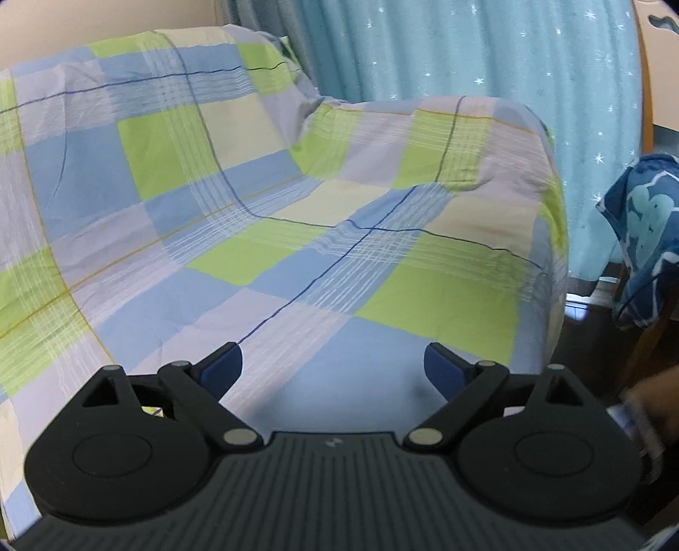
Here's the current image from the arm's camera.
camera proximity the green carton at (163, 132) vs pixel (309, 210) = not in the image
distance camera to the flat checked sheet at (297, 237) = 44.6 centimeters
